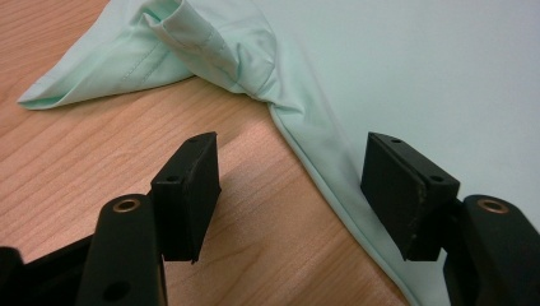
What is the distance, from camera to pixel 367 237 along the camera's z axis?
0.322 feet

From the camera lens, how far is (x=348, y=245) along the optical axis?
0.320 feet

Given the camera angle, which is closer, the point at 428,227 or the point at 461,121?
the point at 428,227

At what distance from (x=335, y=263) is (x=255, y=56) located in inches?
3.70

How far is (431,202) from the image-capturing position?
6.9 cm

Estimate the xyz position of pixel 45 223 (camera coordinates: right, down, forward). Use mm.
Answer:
(-82, 26, 100)

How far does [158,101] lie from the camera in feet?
0.41

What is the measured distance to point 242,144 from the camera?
4.58 inches

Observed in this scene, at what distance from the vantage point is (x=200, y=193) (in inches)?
3.00

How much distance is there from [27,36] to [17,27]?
0.01 metres

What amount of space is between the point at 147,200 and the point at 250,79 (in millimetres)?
70

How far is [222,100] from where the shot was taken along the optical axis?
4.96 inches

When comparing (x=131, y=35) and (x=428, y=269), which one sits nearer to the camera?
(x=428, y=269)

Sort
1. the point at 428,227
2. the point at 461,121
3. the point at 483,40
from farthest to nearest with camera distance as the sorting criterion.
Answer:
1. the point at 483,40
2. the point at 461,121
3. the point at 428,227

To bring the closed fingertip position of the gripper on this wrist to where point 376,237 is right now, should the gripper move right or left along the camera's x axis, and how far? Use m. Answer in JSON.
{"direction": "right", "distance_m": 0.028}

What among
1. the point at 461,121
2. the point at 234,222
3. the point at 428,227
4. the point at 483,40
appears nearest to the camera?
the point at 428,227

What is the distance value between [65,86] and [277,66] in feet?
0.30

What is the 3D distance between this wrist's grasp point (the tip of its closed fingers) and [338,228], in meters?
0.03

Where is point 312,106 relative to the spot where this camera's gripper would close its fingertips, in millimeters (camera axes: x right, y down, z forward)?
(8, -27, 3)

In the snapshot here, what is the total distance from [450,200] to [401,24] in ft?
0.41

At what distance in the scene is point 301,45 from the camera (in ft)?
0.47

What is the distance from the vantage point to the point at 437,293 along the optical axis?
0.265ft

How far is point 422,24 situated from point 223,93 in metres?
0.12

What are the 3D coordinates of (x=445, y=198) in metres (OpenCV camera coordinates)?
(0.044, 0.011, 0.069)

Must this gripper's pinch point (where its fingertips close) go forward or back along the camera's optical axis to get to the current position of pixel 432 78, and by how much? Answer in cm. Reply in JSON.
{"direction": "forward", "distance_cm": 1.9}

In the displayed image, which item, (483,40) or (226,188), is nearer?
(226,188)

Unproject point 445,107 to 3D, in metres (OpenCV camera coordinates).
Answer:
(0.078, -0.020, 0.122)
